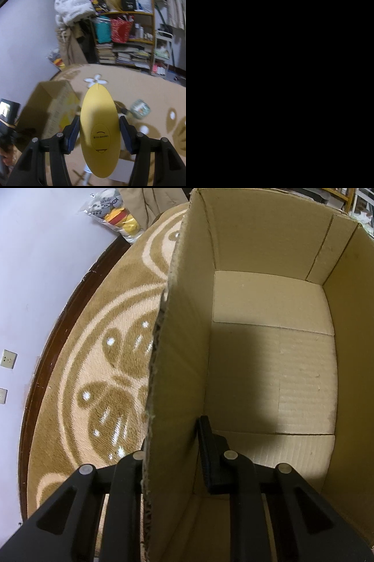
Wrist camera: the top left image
Between the tan rug at 164,100 and the yellow oval case at 98,114, the one that lies farther from the camera is the tan rug.
Straight-line distance, the white rack at 164,38 to the spot at pixel 39,131: 110.6 cm.
The offset in depth of the white rack at 164,38 relative to the spot at pixel 32,111 is 23.0 cm.
Looking through the camera, the spot at pixel 129,162 is about 14.8 cm away.
The straight-line distance between the spot at pixel 48,75 and the tan rug at 164,100 is 133.9 cm.
The scene depth at the spot at pixel 69,109 is 25.6 cm.
